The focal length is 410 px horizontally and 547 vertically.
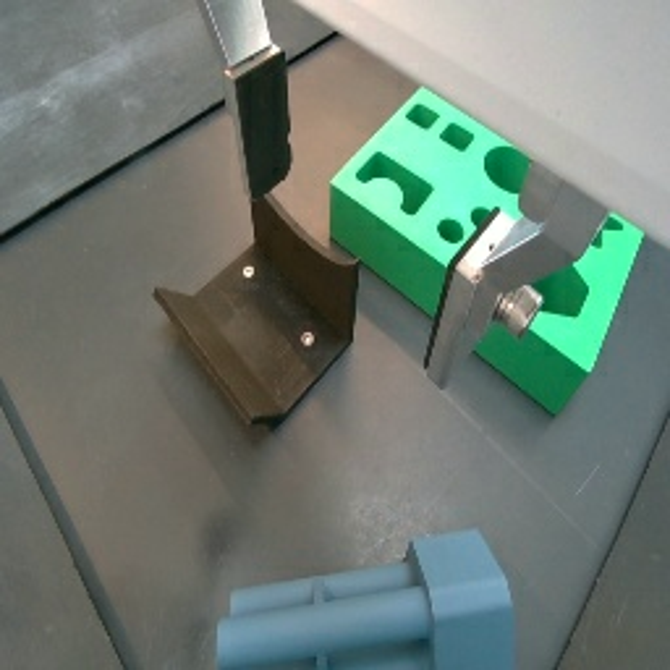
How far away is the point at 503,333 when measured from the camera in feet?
1.01

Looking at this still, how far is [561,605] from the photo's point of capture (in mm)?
257

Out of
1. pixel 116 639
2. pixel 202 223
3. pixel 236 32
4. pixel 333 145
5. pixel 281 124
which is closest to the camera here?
pixel 236 32

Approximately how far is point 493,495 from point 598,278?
0.15 m

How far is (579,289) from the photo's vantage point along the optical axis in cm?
31.8

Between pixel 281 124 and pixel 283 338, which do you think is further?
pixel 283 338

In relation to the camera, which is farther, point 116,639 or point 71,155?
point 71,155

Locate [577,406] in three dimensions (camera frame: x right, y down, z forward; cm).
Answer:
(19.7, 4.3, 31.9)

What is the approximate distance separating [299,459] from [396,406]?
0.265 feet

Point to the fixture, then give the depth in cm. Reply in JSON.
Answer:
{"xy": [265, 328], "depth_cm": 33.9}

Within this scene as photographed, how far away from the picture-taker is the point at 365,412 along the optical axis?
0.32 meters

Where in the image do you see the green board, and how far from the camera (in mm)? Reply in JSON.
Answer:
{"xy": [420, 236], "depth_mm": 328}

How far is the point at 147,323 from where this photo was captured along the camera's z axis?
13.66 inches

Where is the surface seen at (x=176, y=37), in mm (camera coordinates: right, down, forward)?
(-170, -252, 457)

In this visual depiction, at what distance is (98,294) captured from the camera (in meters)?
0.36

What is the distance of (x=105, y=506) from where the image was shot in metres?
0.28

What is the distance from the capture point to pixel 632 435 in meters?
0.31

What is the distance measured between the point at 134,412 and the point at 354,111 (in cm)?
35.5

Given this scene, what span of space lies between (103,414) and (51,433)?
1.46 inches
